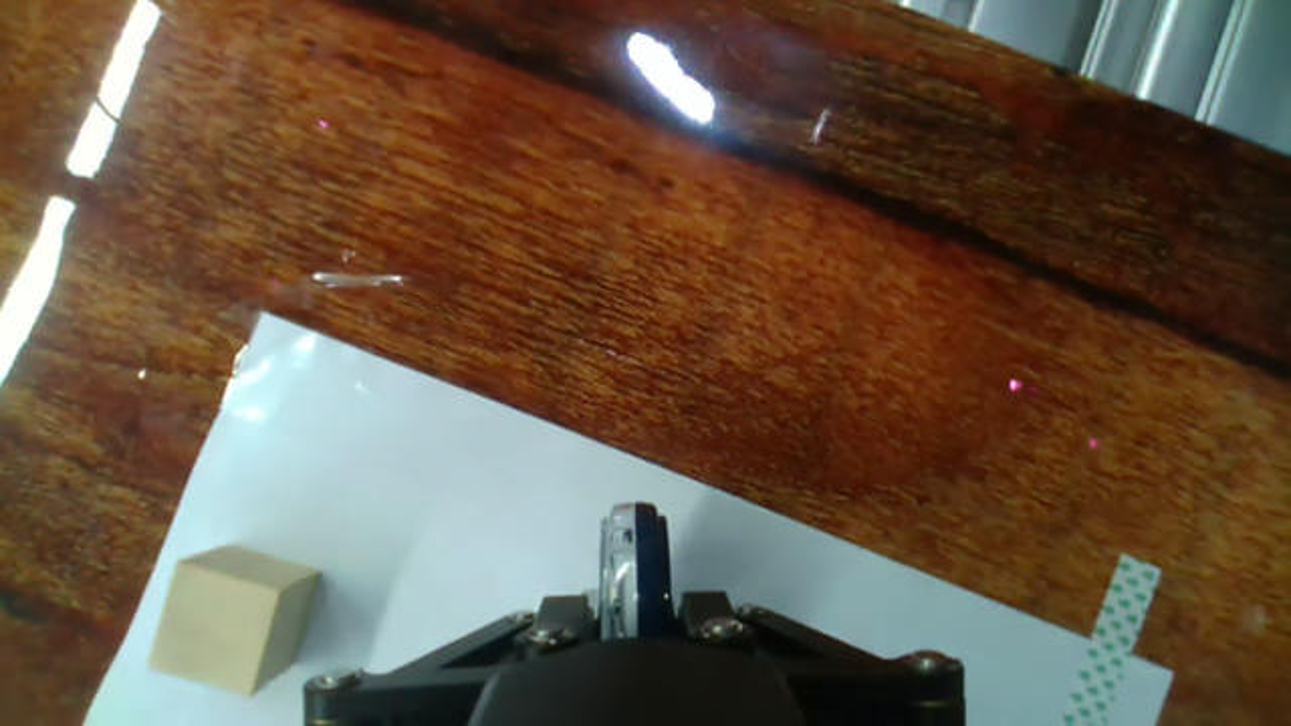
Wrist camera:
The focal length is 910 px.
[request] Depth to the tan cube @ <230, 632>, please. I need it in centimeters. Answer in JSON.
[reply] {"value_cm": 24.7}
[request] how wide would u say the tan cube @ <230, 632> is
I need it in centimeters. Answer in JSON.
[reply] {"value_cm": 3.9}
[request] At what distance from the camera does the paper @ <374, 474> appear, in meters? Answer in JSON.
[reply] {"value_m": 0.279}
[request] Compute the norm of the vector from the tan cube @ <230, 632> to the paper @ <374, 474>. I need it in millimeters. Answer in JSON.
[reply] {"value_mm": 57}
